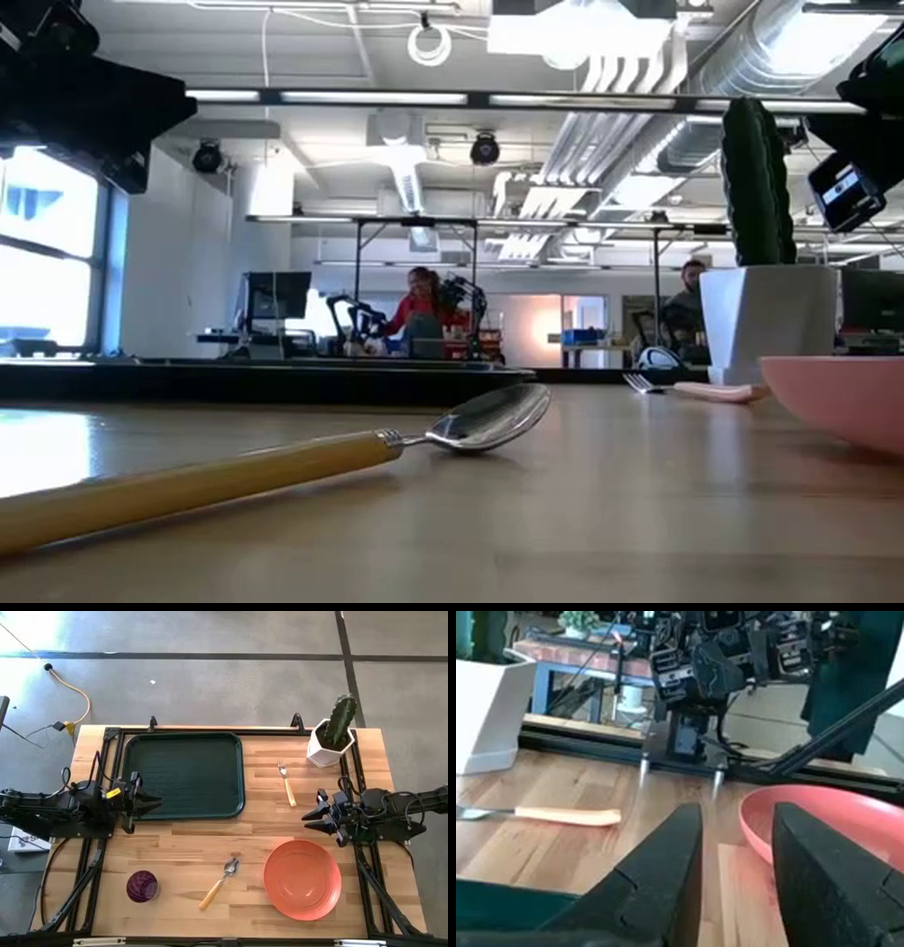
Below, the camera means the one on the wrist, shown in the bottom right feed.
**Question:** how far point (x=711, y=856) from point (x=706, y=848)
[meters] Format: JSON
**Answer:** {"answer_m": 0.019}

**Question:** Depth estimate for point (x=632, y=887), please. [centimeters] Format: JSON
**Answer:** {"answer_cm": 7.1}

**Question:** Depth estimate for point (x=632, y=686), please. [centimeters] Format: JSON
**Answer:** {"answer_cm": 189.0}

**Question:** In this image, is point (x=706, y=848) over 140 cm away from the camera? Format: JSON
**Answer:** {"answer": false}

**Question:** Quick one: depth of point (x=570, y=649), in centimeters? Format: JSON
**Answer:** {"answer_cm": 180.8}

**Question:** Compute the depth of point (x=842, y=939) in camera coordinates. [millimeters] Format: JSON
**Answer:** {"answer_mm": 70}

